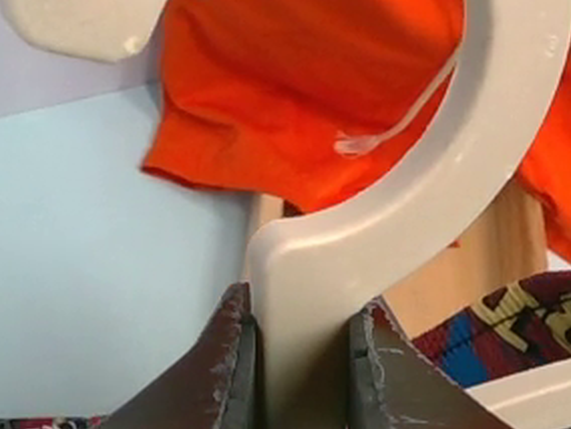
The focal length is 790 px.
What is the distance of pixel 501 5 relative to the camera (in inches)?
4.12

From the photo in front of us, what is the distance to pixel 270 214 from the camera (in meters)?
0.58

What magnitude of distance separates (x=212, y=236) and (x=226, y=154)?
0.215 feet

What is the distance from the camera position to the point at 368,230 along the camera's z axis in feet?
0.39

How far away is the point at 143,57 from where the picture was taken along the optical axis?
64.9cm

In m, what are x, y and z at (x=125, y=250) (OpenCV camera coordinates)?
(-0.119, 0.027, 0.592)

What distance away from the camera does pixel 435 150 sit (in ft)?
0.39

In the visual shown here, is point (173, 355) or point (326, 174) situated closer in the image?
point (173, 355)

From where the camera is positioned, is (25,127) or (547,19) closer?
(547,19)

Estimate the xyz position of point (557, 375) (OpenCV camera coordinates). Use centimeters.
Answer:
(5.9, 3.5, 16.9)

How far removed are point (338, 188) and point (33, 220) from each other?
23.8 centimetres

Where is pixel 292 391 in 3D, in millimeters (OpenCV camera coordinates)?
(1, 29, 130)

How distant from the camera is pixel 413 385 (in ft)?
0.31

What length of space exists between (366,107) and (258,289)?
0.51 meters

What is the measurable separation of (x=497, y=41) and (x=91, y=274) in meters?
0.50

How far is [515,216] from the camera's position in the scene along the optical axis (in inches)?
26.52

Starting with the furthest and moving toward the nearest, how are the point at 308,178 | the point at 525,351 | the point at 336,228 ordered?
1. the point at 308,178
2. the point at 525,351
3. the point at 336,228

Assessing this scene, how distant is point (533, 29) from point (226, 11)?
1.528 feet

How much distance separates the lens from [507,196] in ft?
2.27

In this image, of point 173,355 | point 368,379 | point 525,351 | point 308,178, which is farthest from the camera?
point 308,178

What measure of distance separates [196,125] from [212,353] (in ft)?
1.77

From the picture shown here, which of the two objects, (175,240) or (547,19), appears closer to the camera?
(547,19)

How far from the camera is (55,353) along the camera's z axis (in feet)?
1.76
